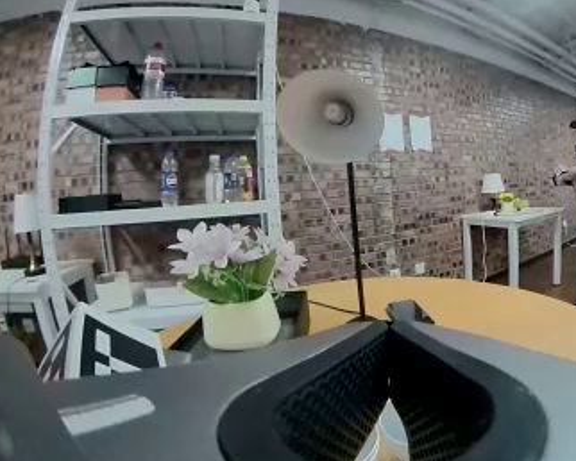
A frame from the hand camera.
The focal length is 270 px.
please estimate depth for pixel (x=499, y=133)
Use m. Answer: Along the camera's viewing axis, pixel (x=499, y=133) is 1.97 m out.
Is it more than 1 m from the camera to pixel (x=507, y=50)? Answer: Yes
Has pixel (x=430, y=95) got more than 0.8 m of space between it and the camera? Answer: Yes
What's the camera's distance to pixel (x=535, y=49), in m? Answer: From where the picture was taken, pixel (x=535, y=49) is about 1.56 m away.
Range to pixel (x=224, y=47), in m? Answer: The distance from the camera to pixel (x=224, y=47) is 1.31 m.
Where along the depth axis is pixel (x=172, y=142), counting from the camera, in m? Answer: Pixel (x=172, y=142) appears at a camera distance of 1.63 m.
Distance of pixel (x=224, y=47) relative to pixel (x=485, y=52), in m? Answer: A straight line from pixel (x=485, y=52) to pixel (x=224, y=47) would be 2.52 m long.
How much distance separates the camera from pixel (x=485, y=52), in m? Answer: The camera sees pixel (x=485, y=52) at a depth of 1.85 m.
